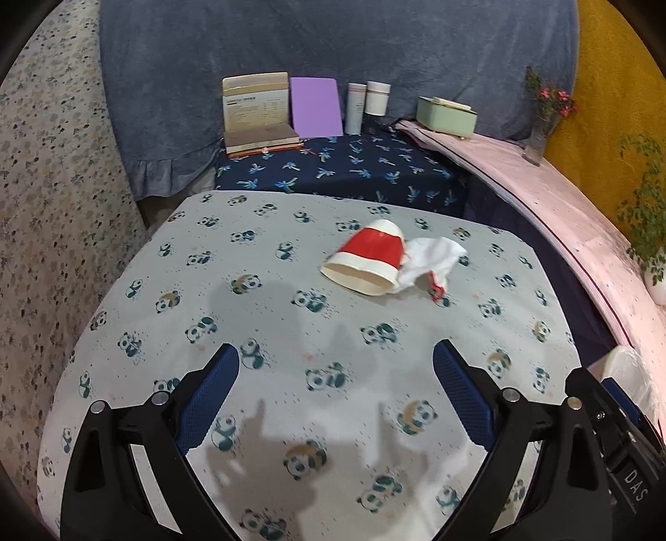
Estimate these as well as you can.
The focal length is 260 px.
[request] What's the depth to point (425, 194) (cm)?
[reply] 67.5 centimetres
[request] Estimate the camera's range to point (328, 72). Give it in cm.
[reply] 67.6 centimetres
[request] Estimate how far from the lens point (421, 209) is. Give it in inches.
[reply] 28.2 inches
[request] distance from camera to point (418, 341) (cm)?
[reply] 24.5 centimetres
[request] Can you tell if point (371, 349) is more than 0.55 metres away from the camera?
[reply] no
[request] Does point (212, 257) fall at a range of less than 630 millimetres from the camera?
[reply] yes
